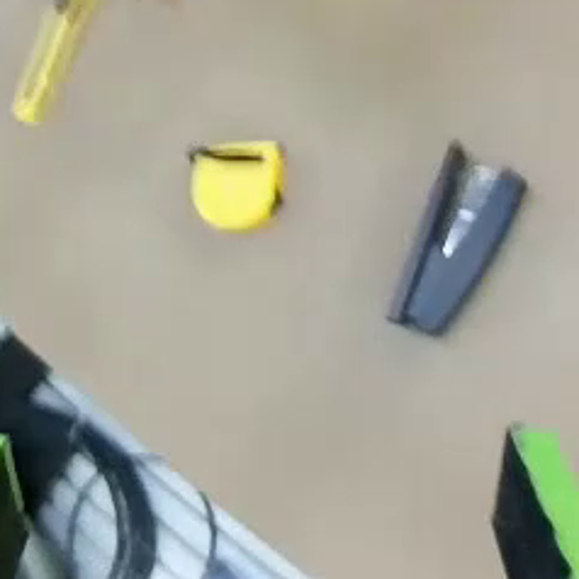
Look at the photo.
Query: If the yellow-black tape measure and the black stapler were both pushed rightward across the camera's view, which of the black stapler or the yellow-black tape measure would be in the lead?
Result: The black stapler
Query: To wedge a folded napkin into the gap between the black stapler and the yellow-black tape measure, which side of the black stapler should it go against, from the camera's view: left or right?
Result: Left
